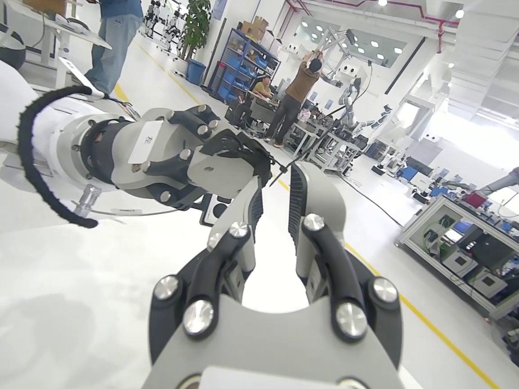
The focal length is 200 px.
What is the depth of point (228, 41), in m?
4.580
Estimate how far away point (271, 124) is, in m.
3.901
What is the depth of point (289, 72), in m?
5.570
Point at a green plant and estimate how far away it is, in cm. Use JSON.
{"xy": [194, 36], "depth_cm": 447.0}
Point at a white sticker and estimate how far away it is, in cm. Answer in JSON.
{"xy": [140, 154], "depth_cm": 15.5}
